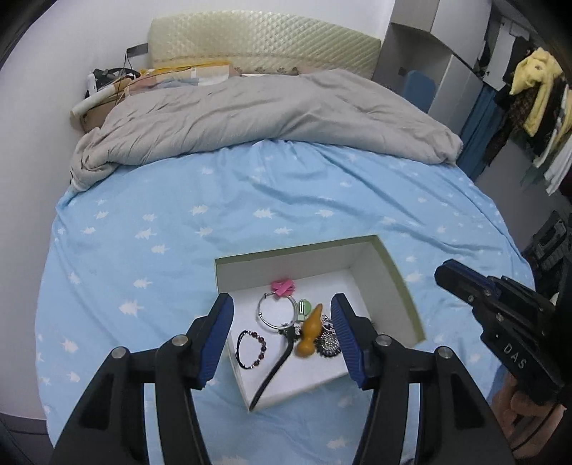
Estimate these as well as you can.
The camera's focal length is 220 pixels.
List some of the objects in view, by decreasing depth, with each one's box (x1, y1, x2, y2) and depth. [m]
1. gray blanket: [71, 70, 462, 191], 0.789 m
2. white cardboard box: [215, 236, 425, 410], 0.364 m
3. pink hair clip: [271, 279, 295, 297], 0.345 m
4. silver metal jewelry: [314, 315, 341, 358], 0.309 m
5. orange gourd-shaped object: [296, 303, 322, 357], 0.307 m

